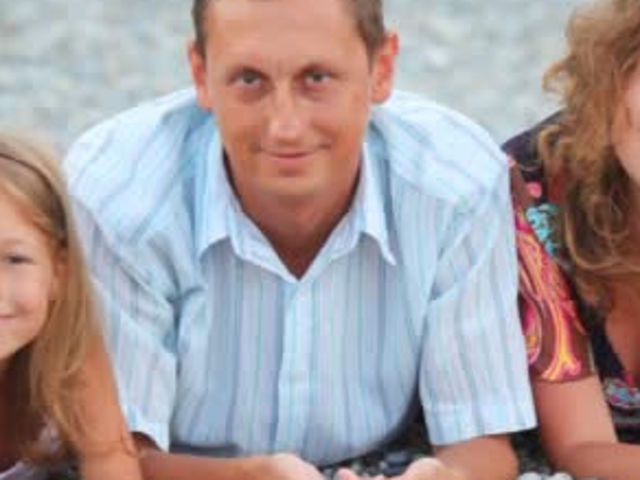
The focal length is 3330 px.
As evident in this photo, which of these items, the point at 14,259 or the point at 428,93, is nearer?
the point at 14,259

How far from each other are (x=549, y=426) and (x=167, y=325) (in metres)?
1.01

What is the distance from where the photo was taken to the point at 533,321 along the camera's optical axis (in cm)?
792

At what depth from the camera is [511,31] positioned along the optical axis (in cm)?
2315

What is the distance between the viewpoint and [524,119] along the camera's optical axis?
62.8ft

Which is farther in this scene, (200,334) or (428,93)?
(428,93)

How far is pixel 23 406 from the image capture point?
24.1ft

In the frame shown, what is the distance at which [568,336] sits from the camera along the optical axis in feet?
26.0

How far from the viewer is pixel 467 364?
766 centimetres

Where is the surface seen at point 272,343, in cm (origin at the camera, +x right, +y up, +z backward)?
(-11, -24, -769)

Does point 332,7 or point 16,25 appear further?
point 16,25

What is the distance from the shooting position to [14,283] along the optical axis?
22.4 feet

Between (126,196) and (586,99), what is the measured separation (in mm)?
1201

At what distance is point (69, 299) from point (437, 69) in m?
14.7

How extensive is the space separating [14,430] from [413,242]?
1.01 m

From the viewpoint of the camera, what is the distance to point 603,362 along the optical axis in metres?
8.17

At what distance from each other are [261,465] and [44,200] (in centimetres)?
72

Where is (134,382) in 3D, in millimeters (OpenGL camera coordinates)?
(-409, -314, -7366)

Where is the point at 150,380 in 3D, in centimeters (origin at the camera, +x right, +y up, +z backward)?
(-38, -31, -740)

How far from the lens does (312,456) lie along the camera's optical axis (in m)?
7.95

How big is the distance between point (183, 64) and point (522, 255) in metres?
13.2
